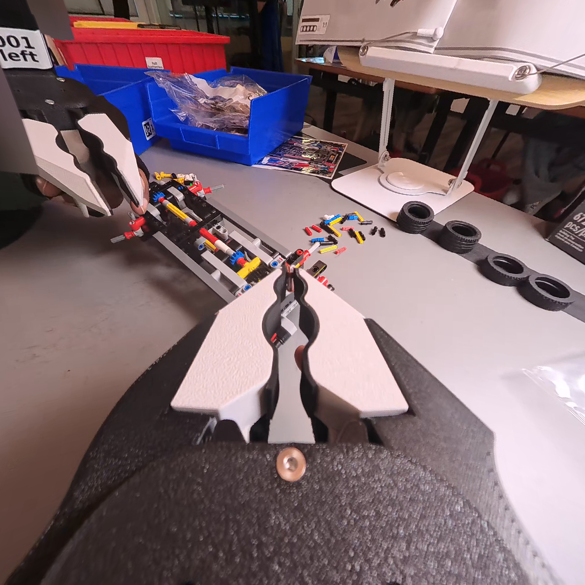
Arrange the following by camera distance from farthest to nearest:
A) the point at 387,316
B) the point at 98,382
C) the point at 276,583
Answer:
the point at 387,316 → the point at 98,382 → the point at 276,583

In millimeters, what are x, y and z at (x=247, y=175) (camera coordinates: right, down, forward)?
(-81, -209, 438)

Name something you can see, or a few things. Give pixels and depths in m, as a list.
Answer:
- sticker sheet (307,155): 0.511 m
- white booklet stand (402,183): 0.412 m
- blue bin (278,104): 0.458 m

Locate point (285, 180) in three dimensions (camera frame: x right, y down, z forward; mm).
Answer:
(-11, -196, 431)

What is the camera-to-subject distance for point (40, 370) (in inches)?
7.53

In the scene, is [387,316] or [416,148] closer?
[387,316]

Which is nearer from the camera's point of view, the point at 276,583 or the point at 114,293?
the point at 276,583

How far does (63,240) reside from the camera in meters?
0.30

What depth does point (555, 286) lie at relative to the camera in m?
0.26

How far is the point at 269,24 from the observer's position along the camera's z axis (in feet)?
9.15

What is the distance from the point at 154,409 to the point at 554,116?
5.919ft

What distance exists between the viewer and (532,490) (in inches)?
6.04

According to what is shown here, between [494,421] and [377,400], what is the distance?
0.18m

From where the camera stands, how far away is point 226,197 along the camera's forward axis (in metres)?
0.38

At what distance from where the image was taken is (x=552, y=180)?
4.974ft

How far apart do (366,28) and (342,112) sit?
379.0cm

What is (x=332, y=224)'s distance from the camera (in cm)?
34.3

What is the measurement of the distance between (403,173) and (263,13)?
371.7cm
